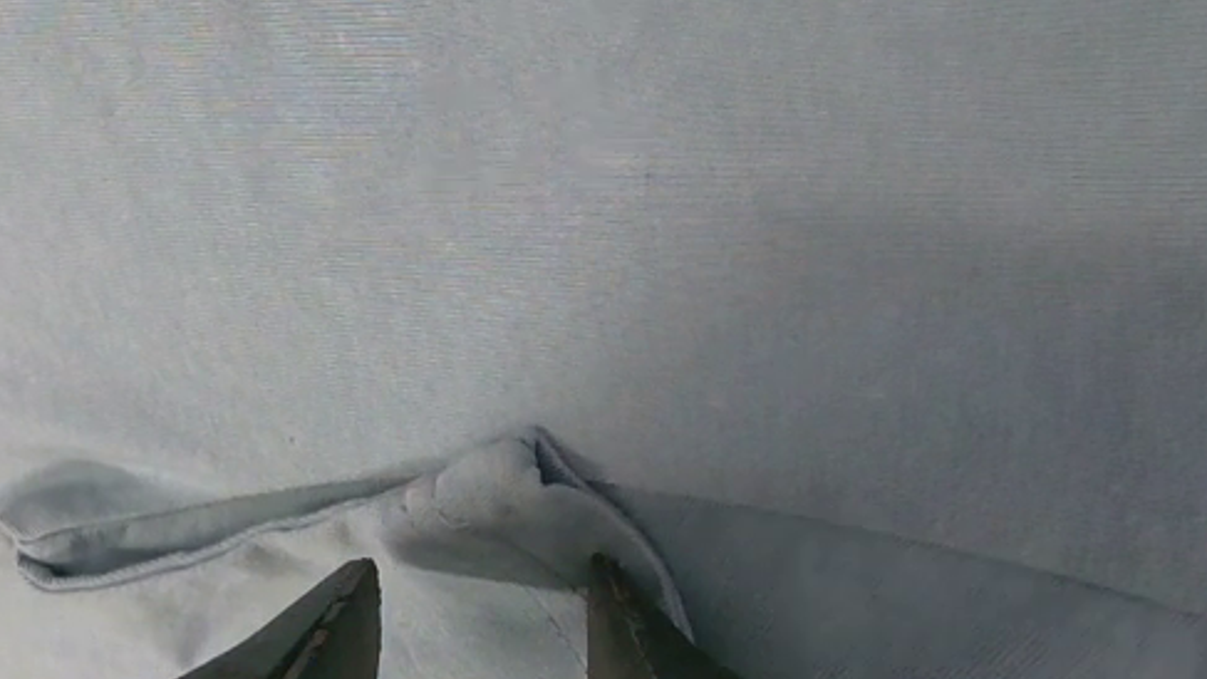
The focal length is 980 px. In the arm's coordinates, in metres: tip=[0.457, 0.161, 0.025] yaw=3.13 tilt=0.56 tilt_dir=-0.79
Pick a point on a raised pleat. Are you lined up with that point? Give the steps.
Raised pleat: pixel (501, 484)
Going straight down, the gripper lands at: (513, 546)
Gap right in the image ~ -0.002 m
Gap up in the image ~ 0.011 m
Image right, in the arm's axes = (cos(yaw), sin(yaw)) = (cos(3.13), sin(3.13)) = (-1.000, 0.012)
Image up, in the arm's axes = (-sin(yaw), cos(yaw)) = (-0.012, -1.000)
Move = gap right * image right + gap up * image up = -0.002 * (-1.000, 0.012) + 0.011 * (-0.012, -1.000) = (0.002, -0.011) m
Goal = tip + move = (0.457, 0.161) + (0.002, -0.011) = (0.459, 0.150) m
Length of the move = sqrt(0.002**2 + (-0.011)**2) = 0.011 m
Lined up (within 0.02 m)? 0.011 < 0.02, so yes
